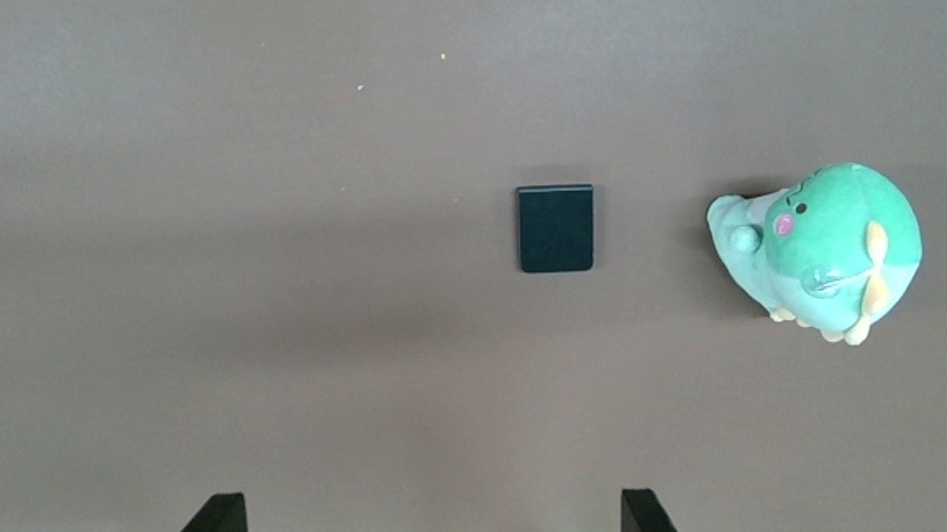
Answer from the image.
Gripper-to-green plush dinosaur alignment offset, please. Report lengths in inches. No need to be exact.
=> Right by 10 inches / up by 2 inches
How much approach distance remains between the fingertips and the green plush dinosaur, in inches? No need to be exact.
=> Approx. 11 inches
